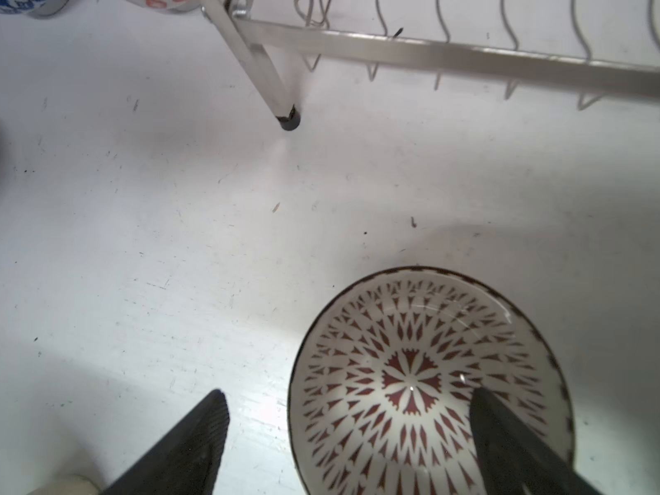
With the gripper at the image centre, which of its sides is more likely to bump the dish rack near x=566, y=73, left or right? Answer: right
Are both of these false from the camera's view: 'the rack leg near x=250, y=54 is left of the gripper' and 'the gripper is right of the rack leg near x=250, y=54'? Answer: no
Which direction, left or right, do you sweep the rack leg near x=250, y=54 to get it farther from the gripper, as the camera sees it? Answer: left
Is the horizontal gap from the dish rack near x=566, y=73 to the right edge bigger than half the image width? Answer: no
